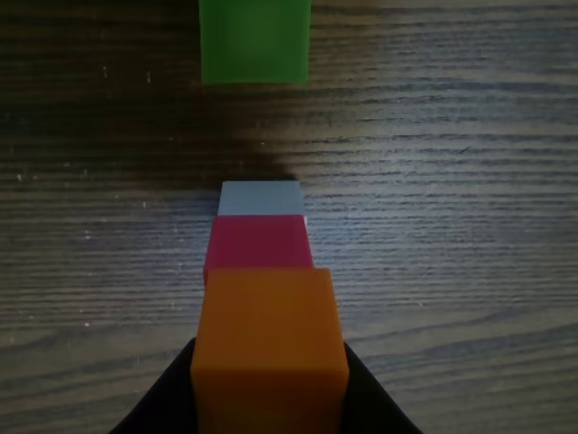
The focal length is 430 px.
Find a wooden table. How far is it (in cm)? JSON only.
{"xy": [534, 169], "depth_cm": 14.3}
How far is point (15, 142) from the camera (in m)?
0.135
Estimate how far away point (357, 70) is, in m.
0.128
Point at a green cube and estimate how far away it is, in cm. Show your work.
Pixel: (254, 25)
Opposite edges: (201, 28), (309, 28)
Span in the image = 309 - 201 = 108 px
Real span ~ 2.5 cm
Depth = focal length * real span / span in the image = 430 * 2.5 / 108 = 10.0 cm
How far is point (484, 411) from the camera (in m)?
0.196
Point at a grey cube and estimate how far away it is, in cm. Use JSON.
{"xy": [261, 198], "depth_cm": 13.1}
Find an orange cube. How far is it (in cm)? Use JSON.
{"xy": [270, 353], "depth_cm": 7.3}
